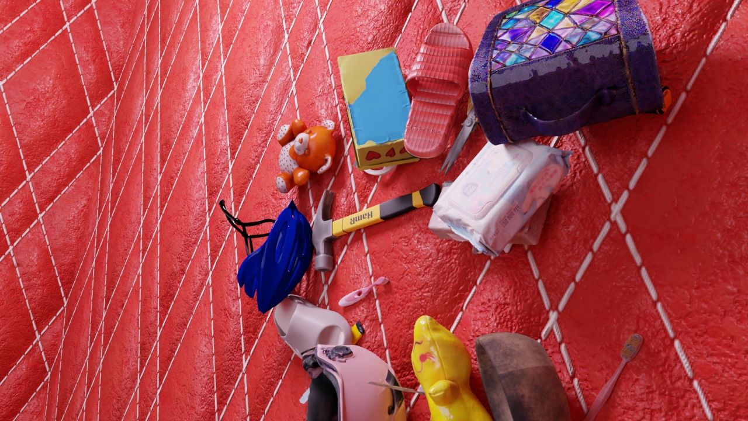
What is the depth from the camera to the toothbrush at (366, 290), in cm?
100.8
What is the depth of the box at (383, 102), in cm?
100.1
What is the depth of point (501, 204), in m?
0.706
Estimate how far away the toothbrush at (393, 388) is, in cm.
78.7
